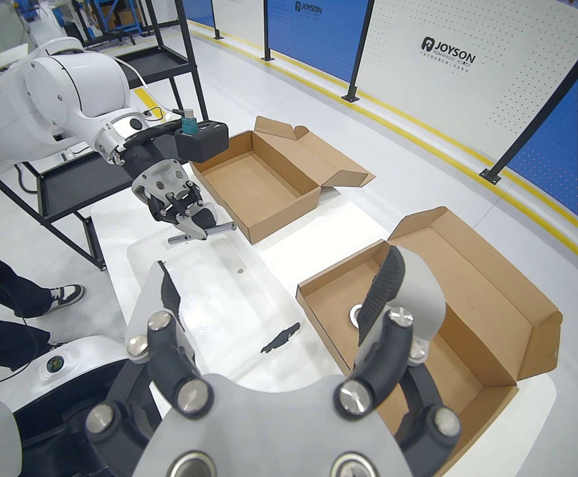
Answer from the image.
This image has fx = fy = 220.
Relative to the camera, the black rack at <67, 180> sits at a depth of 877 mm.
Of the spot at pixel <458, 52> and the spot at pixel <261, 156>, the more distant from the viewpoint is the spot at pixel <458, 52>.
For the spot at pixel <193, 119> versus the spot at pixel <422, 408>, the deeper object is the spot at pixel <193, 119>.
